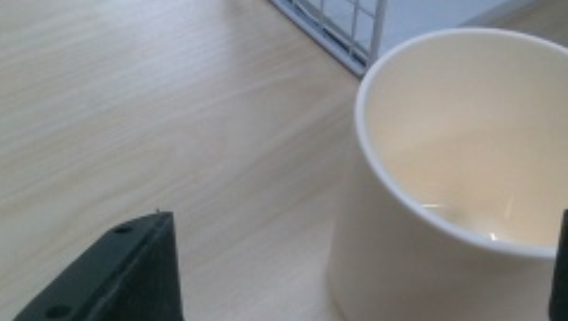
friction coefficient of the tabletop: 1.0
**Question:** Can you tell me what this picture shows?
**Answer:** A cream-coloured cup stands on a pale wood-look surface beside part of a grey wire-grid object, with dark gripper fingers at the lower edges.

**Question:** Give me the range from the camera to point (136, 236). Report lengths in mm. Just the number.
**Answer:** 88

**Question:** What's the spatial distance between the mug near (488, 210) and point (184, 269) (mm)? Just the number.
**Answer:** 124

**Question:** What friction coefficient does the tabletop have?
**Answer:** It is 1.0

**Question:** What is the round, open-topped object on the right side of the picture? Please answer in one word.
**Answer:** Cup

**Question:** How much more distant than point (141, 260) is point (184, 269) (mm)? Just the number.
**Answer:** 124

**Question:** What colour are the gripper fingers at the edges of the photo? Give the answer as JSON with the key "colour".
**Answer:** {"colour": "black"}

**Question:** What is the depth value of the mug near (488, 210) (mm)? Just the number.
**Answer:** 199

